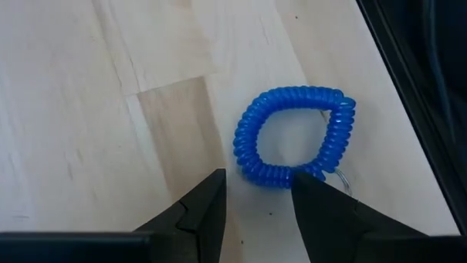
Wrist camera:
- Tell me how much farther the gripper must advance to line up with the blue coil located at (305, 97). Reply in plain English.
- The forward offset of the blue coil from the gripper's fingertips along the gripper's axis is 1.7 cm.
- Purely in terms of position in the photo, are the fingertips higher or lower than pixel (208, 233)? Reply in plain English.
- In the photo, the fingertips appear higher than pixel (208, 233).
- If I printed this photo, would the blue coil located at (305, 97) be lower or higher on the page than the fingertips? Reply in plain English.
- The blue coil located at (305, 97) is higher in the photo.
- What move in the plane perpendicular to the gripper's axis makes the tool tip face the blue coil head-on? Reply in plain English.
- The horizontal and vertical correction to target the blue coil is 2.1 cm to the right and 3.5 cm up.
